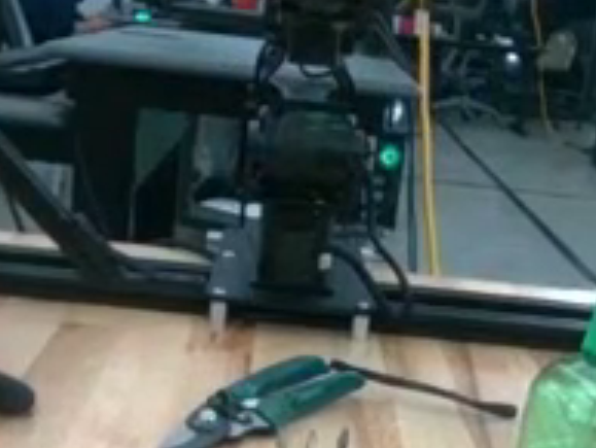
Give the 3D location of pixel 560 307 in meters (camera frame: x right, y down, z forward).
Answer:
(0.217, 0.070, 0.824)

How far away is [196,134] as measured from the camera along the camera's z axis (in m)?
1.410

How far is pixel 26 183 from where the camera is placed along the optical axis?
2.437ft

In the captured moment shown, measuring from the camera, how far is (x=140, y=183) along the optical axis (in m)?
1.304

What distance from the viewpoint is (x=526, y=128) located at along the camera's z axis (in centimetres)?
577.7

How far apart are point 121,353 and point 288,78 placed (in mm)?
226

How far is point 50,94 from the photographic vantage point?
1361mm

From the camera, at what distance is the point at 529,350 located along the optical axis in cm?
75.6

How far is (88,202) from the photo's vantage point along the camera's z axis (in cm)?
128.2

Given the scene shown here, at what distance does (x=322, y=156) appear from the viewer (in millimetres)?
718

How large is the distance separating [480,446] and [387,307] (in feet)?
0.659

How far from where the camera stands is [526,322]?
0.776 metres

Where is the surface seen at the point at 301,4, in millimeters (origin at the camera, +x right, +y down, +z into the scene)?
(2, -126, 605)

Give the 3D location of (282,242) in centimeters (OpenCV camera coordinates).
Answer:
(-1.1, 1.6, 75.2)
